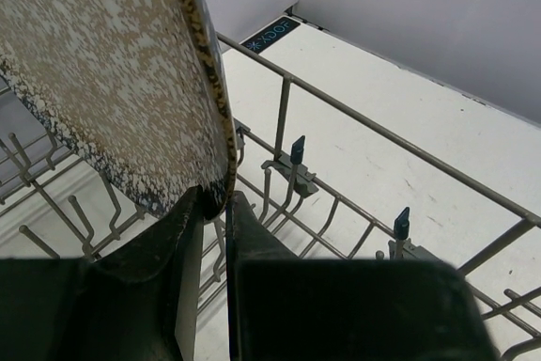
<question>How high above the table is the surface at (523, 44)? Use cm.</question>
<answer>5.6 centimetres</answer>
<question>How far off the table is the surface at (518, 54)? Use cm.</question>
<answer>4.5 centimetres</answer>
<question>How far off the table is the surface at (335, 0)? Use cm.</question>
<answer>2.3 centimetres</answer>
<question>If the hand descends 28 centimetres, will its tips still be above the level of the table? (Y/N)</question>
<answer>N</answer>
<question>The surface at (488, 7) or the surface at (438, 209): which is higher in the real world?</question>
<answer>The surface at (488, 7)</answer>
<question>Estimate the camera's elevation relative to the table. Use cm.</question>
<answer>30.5 centimetres</answer>
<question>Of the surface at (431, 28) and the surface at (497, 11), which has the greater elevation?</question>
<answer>The surface at (497, 11)</answer>
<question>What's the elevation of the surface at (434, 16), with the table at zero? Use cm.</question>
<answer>5.1 centimetres</answer>
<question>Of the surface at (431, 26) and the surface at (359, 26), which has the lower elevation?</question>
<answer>The surface at (359, 26)</answer>
